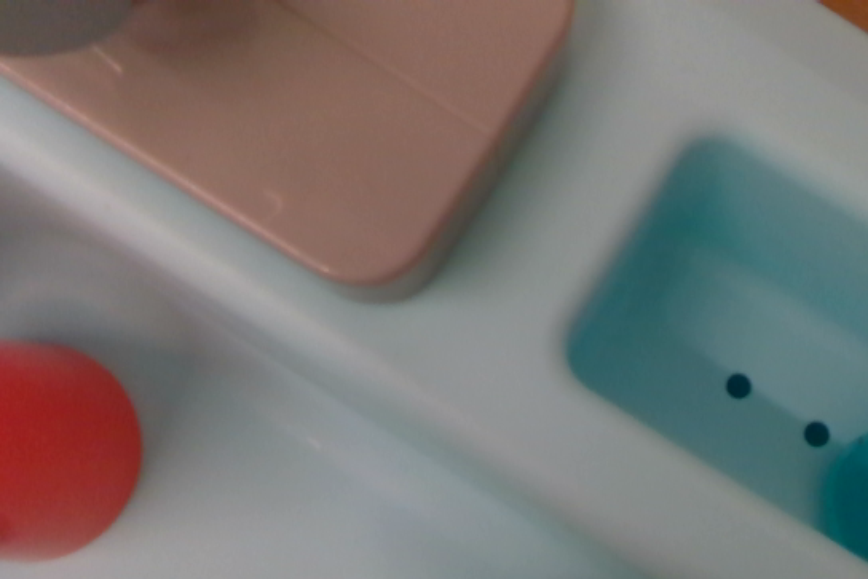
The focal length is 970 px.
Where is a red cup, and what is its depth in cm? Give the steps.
Pixel: (69, 421)
Edge pixels: (71, 350), (71, 551)
Apparent size = 551 − 350 = 201 px
True size ≈ 3.7 cm
Distance from the camera = focal length × true size / apparent size = 970 × 3.7 / 201 = 17.9 cm
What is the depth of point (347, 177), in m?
0.115
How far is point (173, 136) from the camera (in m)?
0.114
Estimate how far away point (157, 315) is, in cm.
18.7
